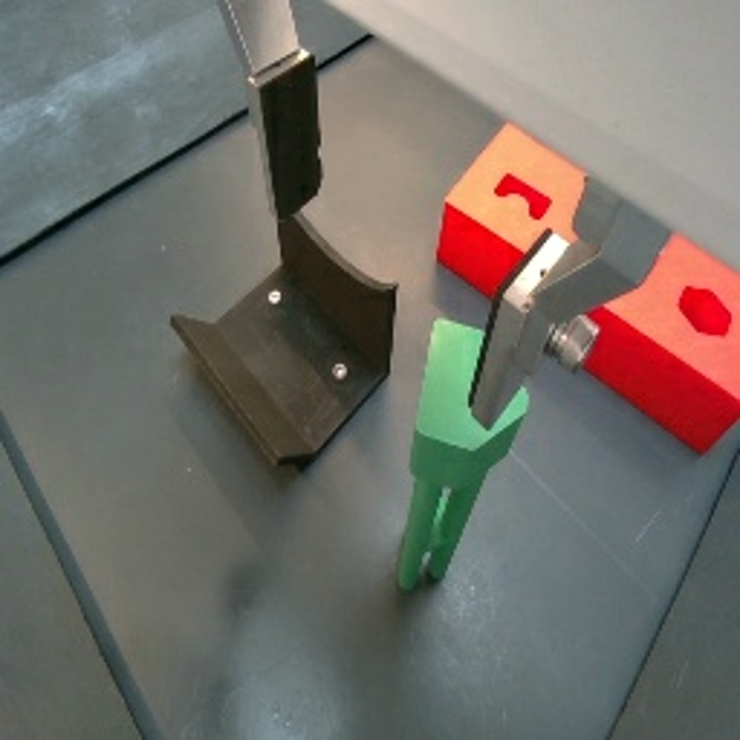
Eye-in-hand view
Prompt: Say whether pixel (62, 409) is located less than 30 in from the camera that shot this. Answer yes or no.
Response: Yes.

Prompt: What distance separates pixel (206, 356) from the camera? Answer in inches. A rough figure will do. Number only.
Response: 12

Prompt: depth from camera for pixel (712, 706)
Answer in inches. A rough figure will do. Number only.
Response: 9

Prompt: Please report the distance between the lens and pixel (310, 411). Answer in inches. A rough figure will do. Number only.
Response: 13

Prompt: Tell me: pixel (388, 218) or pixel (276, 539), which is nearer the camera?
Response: pixel (276, 539)

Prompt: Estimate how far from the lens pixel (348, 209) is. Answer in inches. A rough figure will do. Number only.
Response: 17

